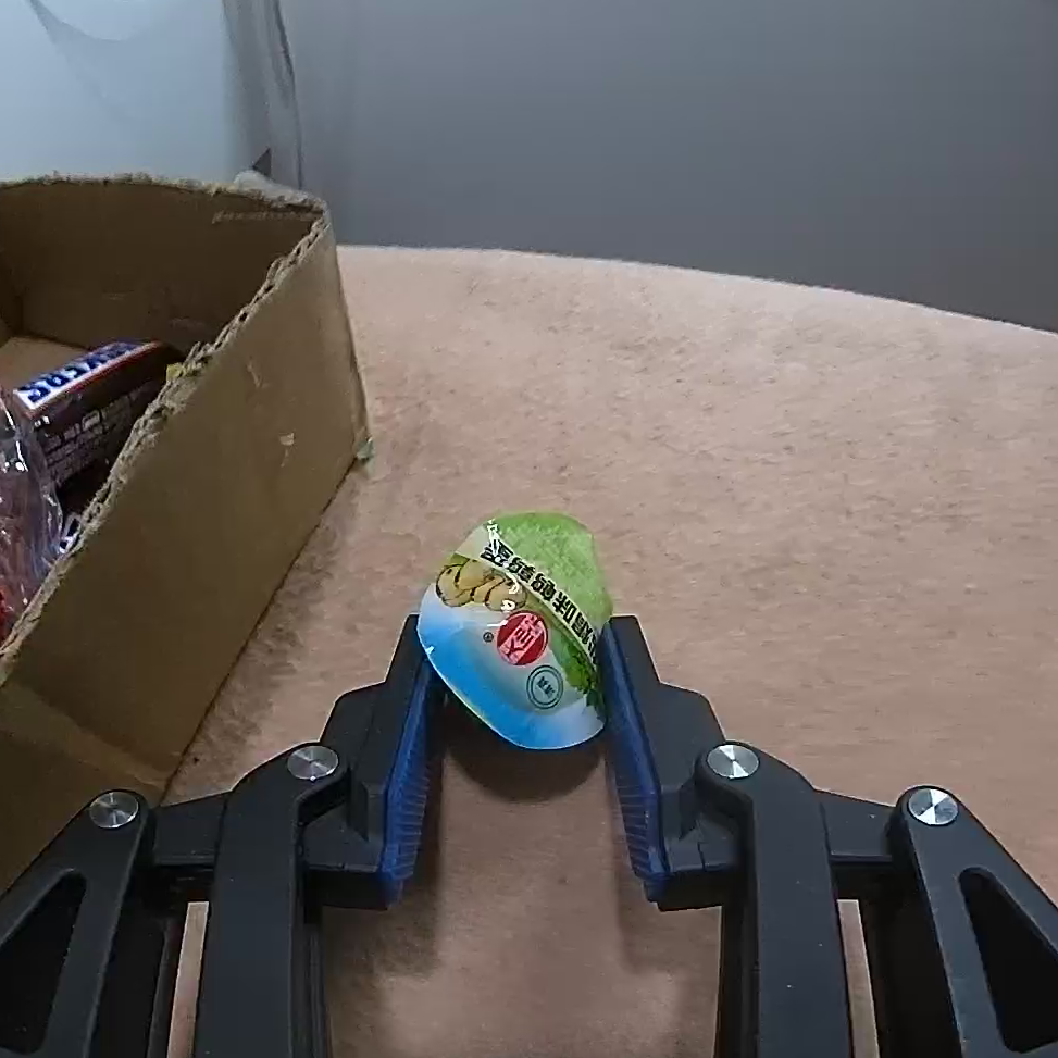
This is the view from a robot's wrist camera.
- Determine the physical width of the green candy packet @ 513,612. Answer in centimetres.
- Close to 3.1 cm.
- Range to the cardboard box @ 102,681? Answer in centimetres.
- 7.9 cm.
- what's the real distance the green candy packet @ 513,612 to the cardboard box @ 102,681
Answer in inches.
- It's about 2.6 in.
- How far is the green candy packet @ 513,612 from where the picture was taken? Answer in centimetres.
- Approximately 10.8 cm.
